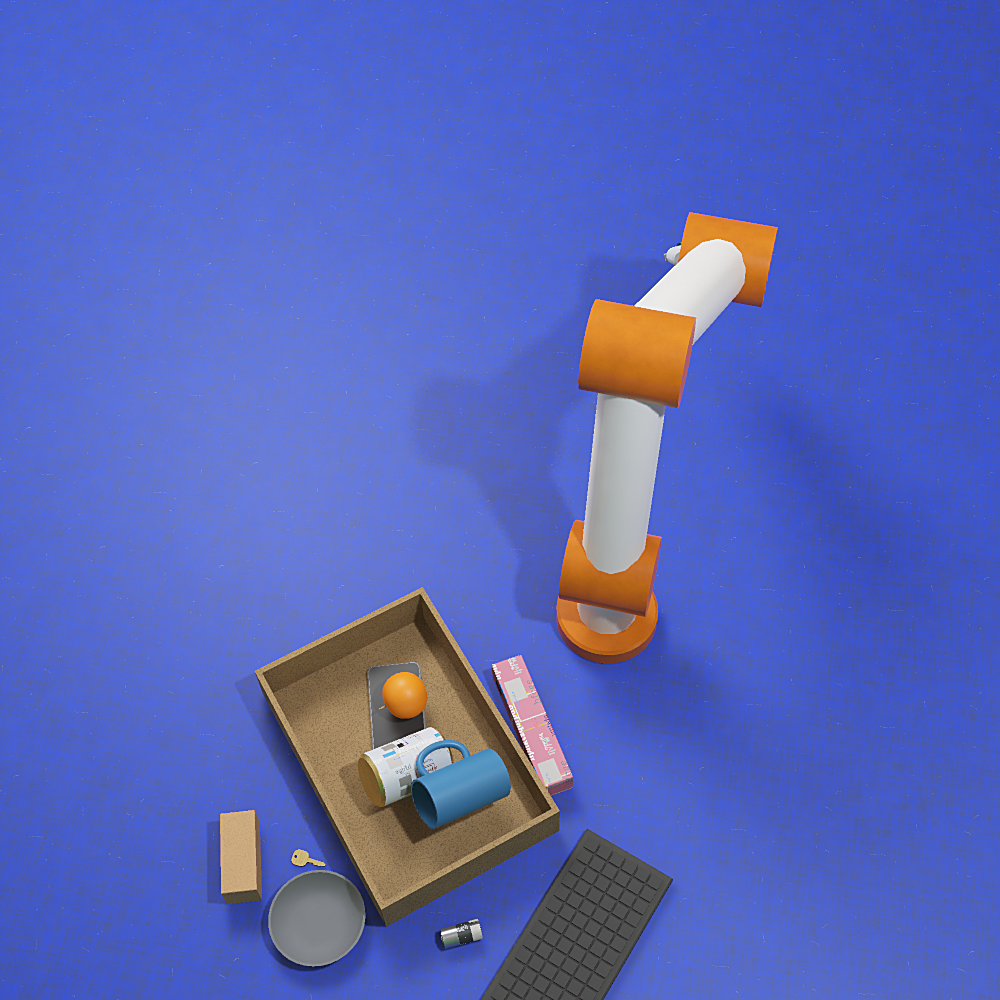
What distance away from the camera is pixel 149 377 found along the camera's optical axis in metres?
2.511

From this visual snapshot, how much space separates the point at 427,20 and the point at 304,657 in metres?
1.342

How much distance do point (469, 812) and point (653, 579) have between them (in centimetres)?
39.9

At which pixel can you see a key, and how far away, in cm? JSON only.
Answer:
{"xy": [304, 859], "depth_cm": 208.7}

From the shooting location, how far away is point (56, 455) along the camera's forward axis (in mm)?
2437

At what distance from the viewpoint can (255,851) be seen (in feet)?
6.729

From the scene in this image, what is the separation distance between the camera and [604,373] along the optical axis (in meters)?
1.827

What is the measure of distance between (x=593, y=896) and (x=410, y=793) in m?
0.273

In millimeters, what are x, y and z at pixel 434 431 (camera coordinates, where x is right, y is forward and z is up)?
(-102, 2444, 106)

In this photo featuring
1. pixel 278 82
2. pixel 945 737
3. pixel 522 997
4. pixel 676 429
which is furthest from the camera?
pixel 278 82

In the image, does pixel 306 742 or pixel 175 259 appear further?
pixel 175 259

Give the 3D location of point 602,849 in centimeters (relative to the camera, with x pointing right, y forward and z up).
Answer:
(13.5, 207.1, -45.9)

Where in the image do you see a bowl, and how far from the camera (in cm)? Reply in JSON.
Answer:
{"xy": [316, 918], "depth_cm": 204.5}

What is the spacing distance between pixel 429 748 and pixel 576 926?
11.64 inches

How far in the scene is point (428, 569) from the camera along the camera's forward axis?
2.317 m

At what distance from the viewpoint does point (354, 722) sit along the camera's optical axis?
2.189 meters

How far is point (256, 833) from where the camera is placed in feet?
6.808

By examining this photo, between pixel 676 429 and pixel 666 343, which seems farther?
pixel 676 429

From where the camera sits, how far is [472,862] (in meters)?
2.019
